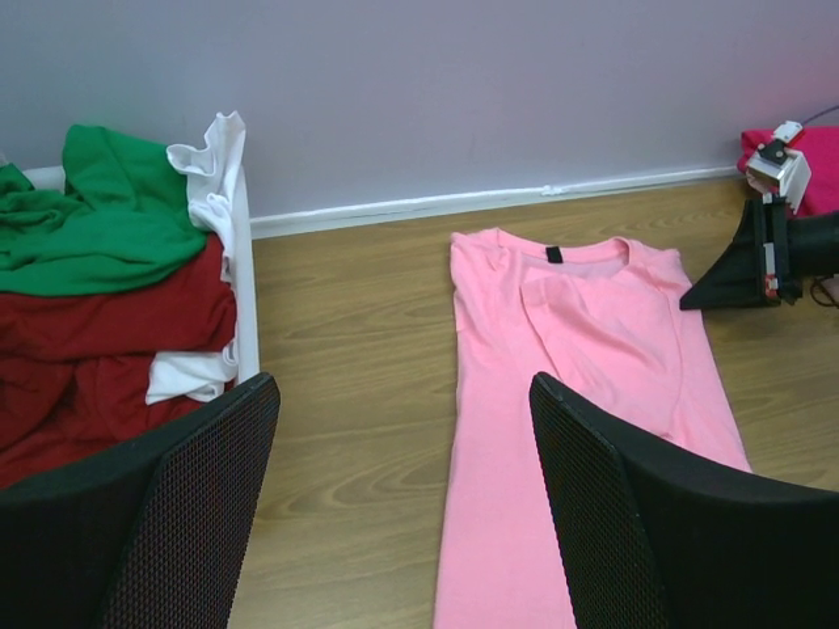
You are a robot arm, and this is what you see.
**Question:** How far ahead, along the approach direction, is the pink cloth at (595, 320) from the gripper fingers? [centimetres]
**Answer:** 25.4 cm.

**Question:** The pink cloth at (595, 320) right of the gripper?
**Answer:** Yes.

